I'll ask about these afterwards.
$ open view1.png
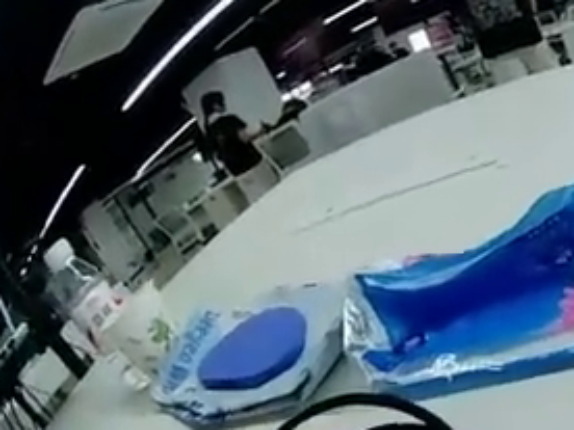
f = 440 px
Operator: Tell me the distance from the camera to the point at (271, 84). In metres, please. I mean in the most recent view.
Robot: 5.58 meters.
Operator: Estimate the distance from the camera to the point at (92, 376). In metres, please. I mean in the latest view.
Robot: 0.68 meters.
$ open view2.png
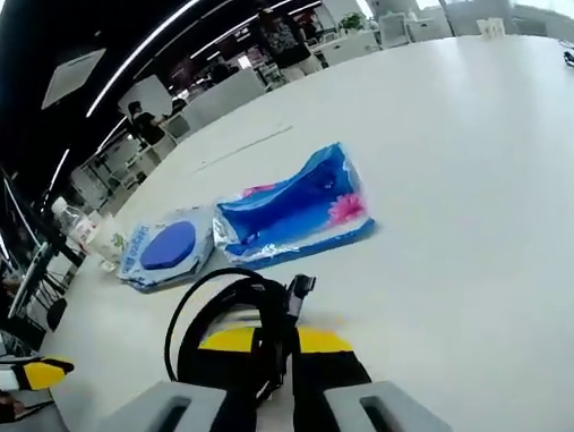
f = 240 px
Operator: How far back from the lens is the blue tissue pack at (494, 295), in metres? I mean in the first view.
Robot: 0.18 meters.
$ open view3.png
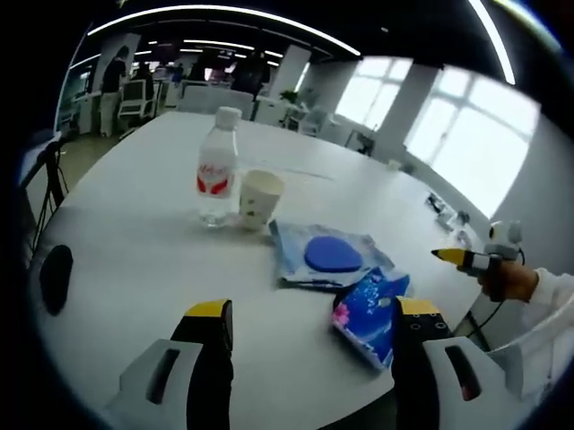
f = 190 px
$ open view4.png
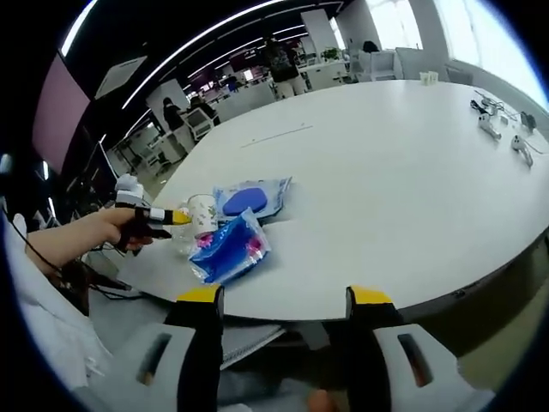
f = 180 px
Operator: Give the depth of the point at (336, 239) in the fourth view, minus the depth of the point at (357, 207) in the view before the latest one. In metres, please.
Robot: -0.26 meters.
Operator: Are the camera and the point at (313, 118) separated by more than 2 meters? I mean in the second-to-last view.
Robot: Yes.
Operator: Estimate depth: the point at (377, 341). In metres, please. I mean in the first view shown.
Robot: 0.21 meters.
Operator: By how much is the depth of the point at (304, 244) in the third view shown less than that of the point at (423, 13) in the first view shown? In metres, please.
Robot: 2.75 meters.
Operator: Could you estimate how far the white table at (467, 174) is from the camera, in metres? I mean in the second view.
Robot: 0.16 meters.
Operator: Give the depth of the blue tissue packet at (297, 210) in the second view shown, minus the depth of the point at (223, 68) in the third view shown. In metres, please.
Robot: -1.93 meters.
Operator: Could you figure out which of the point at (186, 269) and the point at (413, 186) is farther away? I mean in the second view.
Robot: The point at (186, 269).
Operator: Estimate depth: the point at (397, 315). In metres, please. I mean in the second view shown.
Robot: 0.11 meters.
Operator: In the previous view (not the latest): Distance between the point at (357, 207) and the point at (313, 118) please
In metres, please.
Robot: 2.89 meters.
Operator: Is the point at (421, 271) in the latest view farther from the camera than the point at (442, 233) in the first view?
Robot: No.
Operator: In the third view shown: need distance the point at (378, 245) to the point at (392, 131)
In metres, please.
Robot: 3.02 meters.
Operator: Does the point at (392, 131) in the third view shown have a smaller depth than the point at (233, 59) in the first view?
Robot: Yes.
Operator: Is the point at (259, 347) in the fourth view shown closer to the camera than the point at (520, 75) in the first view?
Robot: Yes.
